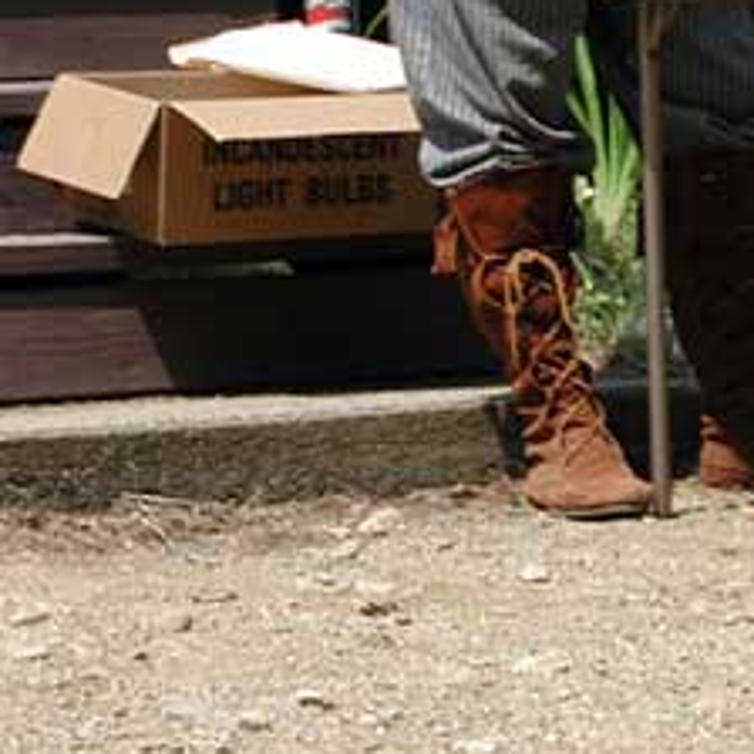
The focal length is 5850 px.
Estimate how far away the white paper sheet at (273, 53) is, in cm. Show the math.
Endpoints: (169, 48), (404, 88)
Actual span ≈ 32.3 cm
Span in the image = √((404 - 169)² + (88 - 48)²) = 238 px
Depth = focal length × actual span / span in the image = 5850 × 32.3 / 238 = 793.9 cm
